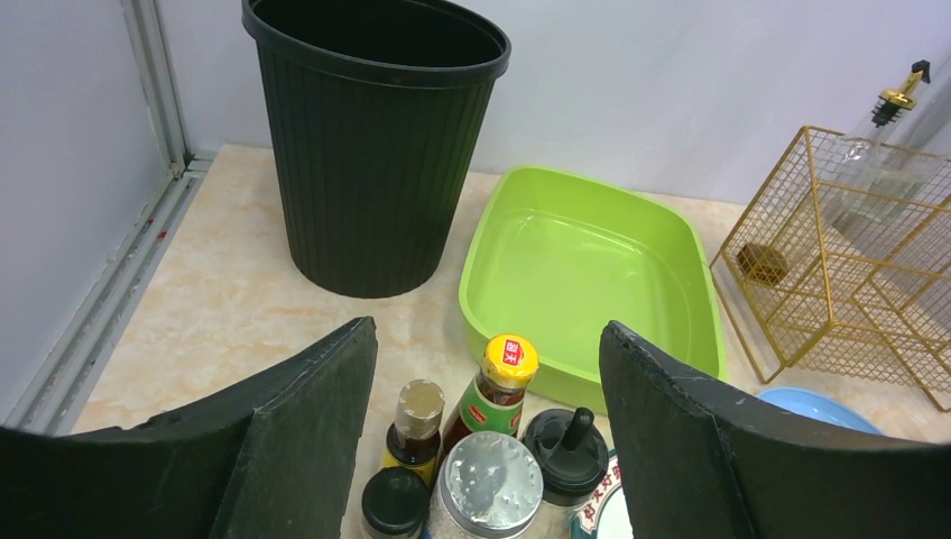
I need the 3D location of the yellow-capped sauce bottle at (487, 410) in the camera's coordinate frame (x right, y up, z forward). What is it in centimeters? Answer: (0.2, -8.6, 29.7)
The metal-lidded jar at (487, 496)'s position minus the fingertip position, in camera axes x right, y up, z forward, units of centimeters: what is it? Answer: (0.2, -10.3, 11.1)
